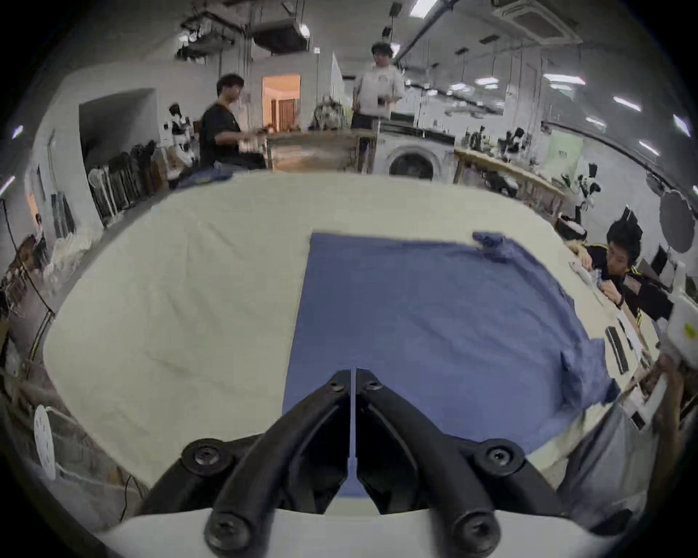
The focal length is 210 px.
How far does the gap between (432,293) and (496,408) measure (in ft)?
0.73

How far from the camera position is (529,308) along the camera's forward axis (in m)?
0.34

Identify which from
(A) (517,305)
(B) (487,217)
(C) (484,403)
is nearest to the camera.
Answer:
(C) (484,403)

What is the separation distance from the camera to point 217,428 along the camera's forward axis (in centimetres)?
16.1

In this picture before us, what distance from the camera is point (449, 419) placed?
194mm

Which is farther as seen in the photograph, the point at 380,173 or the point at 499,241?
the point at 380,173

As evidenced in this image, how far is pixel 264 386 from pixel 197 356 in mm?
106

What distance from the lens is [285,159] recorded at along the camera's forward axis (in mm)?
1615

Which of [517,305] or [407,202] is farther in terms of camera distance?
[407,202]

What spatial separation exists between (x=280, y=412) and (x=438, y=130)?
1723mm

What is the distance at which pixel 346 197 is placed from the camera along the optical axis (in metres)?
0.64

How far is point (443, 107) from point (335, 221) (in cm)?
855.4

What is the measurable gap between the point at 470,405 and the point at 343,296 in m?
0.25

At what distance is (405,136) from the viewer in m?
1.19

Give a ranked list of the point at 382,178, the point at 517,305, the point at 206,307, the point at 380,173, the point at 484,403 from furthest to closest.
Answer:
the point at 380,173 > the point at 382,178 > the point at 517,305 > the point at 206,307 > the point at 484,403

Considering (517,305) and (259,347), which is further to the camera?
(517,305)

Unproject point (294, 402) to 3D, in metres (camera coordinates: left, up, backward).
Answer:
(0.063, -0.141, -0.205)

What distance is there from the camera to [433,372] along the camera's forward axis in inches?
9.63

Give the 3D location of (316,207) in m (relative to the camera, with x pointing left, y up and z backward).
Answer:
(0.094, 0.204, -0.563)

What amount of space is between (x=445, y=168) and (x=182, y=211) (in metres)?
1.67

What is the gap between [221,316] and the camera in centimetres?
27.5

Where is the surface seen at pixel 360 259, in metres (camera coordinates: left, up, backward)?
(-0.021, 0.040, -0.407)

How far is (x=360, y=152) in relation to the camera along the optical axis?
1.51 meters
